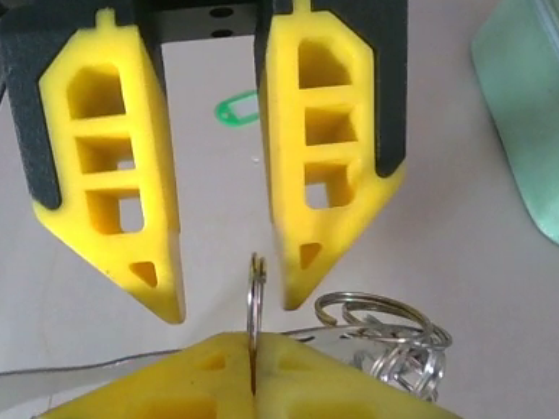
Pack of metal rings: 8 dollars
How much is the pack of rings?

The pack of metal rings costs 8 dollars.

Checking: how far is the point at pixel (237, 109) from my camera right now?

Approx. 387 millimeters.

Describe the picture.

Two sets of yellow gripper fingers face each other over a pale surface, with metal rings, a small green-framed tag and a mint-green object nearby.

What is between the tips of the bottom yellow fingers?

A thin metal ring is held between the tips of the bottom yellow fingers.

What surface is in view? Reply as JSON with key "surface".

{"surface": "plain light-coloured tabletop"}

